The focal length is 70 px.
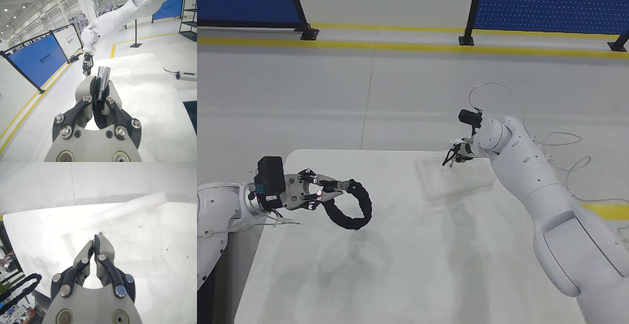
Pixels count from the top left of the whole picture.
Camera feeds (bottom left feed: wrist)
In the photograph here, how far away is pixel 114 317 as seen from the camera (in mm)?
42

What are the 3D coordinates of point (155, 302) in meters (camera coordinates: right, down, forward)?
(0.199, 0.207, 0.219)

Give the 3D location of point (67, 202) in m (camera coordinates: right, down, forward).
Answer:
(-0.318, -0.430, 0.821)

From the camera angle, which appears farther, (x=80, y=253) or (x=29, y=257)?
(x=29, y=257)

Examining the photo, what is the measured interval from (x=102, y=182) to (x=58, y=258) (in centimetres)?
73.9

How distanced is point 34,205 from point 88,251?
1.348 meters

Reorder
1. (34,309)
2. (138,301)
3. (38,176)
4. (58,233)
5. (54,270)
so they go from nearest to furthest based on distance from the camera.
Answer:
(58,233) < (138,301) < (54,270) < (34,309) < (38,176)

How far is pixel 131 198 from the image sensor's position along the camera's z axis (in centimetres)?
62.3

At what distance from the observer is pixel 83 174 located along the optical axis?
680 millimetres

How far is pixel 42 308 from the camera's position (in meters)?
0.615

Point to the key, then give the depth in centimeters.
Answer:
(94, 247), 11.9 centimeters

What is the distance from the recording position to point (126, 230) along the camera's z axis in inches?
6.62

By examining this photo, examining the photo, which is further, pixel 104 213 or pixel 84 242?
pixel 84 242

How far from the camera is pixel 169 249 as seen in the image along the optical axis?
155 millimetres

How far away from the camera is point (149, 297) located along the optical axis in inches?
8.71

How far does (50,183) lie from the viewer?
0.822m

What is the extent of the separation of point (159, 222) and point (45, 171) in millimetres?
1254

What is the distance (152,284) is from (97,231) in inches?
8.78
